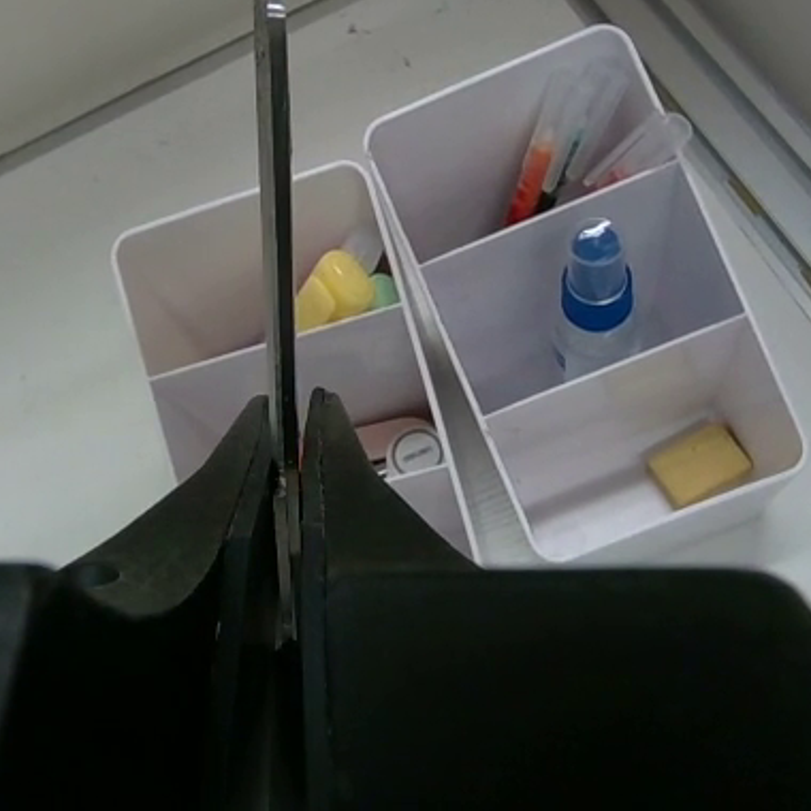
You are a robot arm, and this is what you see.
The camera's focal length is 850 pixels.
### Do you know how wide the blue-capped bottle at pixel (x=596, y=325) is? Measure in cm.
2.2 centimeters.

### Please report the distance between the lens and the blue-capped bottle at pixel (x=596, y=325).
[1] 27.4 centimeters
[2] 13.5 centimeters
1

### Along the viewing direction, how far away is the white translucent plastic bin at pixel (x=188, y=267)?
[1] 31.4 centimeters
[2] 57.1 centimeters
1

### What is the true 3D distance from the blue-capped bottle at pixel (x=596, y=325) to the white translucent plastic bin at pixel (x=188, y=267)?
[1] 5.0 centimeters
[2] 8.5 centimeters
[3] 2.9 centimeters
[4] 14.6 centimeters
4

